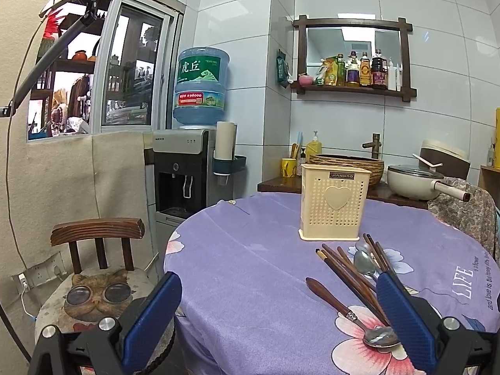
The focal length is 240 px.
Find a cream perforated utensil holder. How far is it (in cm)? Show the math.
Location: (333, 192)
Opposite edges: (301, 202), (364, 204)
Span in pixels = √((364 - 301)² + (204 - 202)²) = 63 px
Physical span ≈ 13.6 cm
Distance = focal length × physical span / span in pixels = 240 × 13.6 / 63 = 51.8 cm
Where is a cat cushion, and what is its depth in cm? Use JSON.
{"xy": [89, 296], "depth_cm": 37.0}
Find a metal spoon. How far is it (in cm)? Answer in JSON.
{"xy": [383, 337], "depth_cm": 21.9}
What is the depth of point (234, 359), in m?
0.217
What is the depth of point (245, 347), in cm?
22.3
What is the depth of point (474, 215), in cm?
81.5
